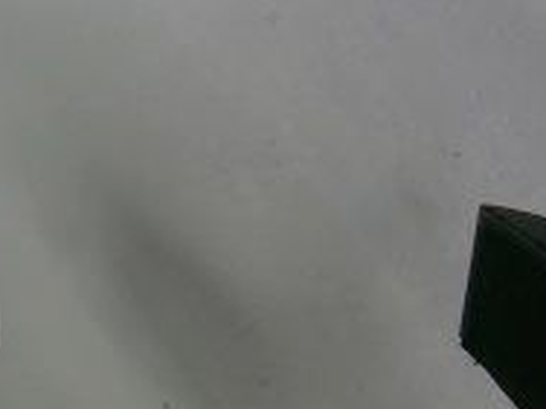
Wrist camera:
What distance separates the spot at (352, 42) from the spot at (123, 401)? In centimetres, please. Answer in a sentence. The 3D distance between the spot at (352, 42) and the spot at (123, 401) comes to 8.5 centimetres.
Estimate depth: the spot at (352, 42). In centimetres, please. Answer in a sentence. The spot at (352, 42) lies at roughly 12.1 centimetres from the camera.
Could you estimate how far the spot at (245, 407) is from the camera? In centimetres, please. Answer in a sentence. Relative to the camera, the spot at (245, 407) sits at a depth of 12.7 centimetres.
What's the distance to the spot at (175, 111) from the camera position? In centimetres, please. Answer in a sentence. The spot at (175, 111) has a depth from the camera of 12.2 centimetres.
Tell me if the spot at (457, 126) is nearer to the camera than 9 centimetres. Reply YES or NO. NO.
How far does the camera sit from the spot at (74, 88)? In centimetres, please. Answer in a sentence. The z-distance from the camera to the spot at (74, 88) is 12.1 centimetres.
Taking 5 centimetres as the threshold, is the spot at (123, 401) beyond it from the camera? Reply YES or NO. YES.
